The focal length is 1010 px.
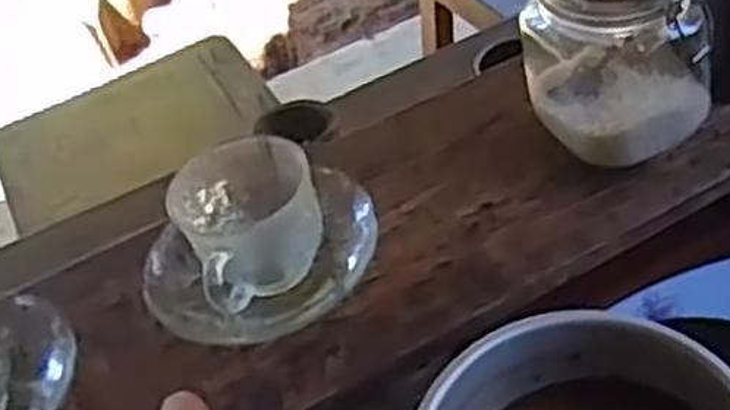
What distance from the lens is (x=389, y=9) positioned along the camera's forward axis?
2816 mm

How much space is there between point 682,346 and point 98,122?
85.7 cm

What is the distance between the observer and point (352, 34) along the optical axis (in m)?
2.846

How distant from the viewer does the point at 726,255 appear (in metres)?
0.750

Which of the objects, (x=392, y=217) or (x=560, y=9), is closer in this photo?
(x=560, y=9)

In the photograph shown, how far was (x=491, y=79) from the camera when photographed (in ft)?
2.438

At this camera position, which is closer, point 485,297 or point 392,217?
point 485,297

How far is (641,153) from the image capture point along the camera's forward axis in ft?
2.076

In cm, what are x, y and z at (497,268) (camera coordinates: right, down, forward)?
(8.3, 3.9, 62.4)

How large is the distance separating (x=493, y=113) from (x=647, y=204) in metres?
0.139

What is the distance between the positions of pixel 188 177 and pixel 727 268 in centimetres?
40.1

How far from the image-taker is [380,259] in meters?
0.649

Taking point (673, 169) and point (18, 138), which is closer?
point (673, 169)

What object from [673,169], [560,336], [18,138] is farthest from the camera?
[18,138]

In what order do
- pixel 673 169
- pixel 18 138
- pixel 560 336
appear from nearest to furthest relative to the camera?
1. pixel 560 336
2. pixel 673 169
3. pixel 18 138

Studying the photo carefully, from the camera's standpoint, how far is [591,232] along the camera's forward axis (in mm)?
629

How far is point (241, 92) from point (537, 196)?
66.1 centimetres

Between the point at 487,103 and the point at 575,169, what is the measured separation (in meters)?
0.094

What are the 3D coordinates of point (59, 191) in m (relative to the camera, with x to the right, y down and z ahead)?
(-0.327, -0.019, 1.192)

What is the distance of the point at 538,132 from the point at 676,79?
4.03 inches

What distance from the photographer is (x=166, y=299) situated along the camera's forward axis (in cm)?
65.0

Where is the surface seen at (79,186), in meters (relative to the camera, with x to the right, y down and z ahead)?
(-0.307, -0.024, 1.194)

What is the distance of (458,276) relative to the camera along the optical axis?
626 mm
